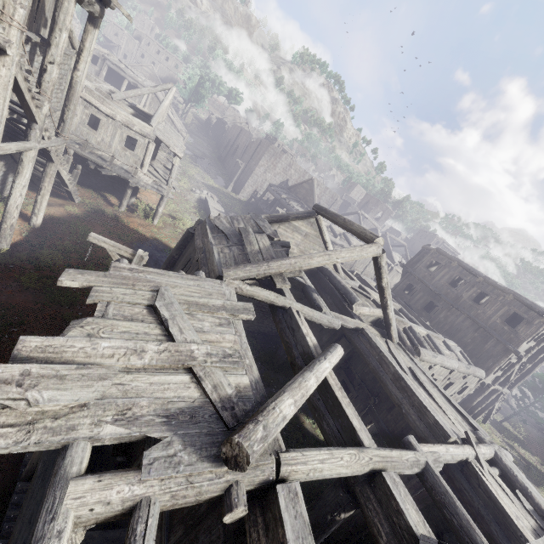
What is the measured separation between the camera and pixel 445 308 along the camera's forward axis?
2134 centimetres

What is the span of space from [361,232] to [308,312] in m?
3.41

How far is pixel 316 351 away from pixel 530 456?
3520 centimetres

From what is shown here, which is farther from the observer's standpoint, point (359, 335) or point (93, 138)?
point (93, 138)

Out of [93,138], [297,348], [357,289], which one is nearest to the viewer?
[297,348]

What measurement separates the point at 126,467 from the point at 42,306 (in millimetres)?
6664

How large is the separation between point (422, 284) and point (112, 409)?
24.9 meters

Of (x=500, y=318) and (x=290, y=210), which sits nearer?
(x=500, y=318)

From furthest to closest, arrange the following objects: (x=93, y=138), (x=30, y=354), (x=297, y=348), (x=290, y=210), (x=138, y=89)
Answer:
(x=290, y=210), (x=138, y=89), (x=93, y=138), (x=297, y=348), (x=30, y=354)

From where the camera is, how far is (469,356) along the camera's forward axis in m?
19.1

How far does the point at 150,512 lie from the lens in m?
2.91

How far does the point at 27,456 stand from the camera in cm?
649

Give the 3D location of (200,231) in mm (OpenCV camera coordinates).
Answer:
(-2820, -1585, 10680)

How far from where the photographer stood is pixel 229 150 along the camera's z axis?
185 ft

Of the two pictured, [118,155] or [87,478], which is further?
[118,155]

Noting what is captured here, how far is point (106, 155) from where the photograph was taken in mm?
18453

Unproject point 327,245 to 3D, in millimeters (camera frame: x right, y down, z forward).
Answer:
(2854, -1373, 13945)

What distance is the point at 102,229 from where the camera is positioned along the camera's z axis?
15586mm

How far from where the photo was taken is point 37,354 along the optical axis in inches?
147

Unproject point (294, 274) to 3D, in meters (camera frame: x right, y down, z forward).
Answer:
(0.70, 0.09, 8.50)

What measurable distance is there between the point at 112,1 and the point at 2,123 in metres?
5.70

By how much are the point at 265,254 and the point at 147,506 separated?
6.79m

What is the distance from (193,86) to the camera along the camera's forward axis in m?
63.2
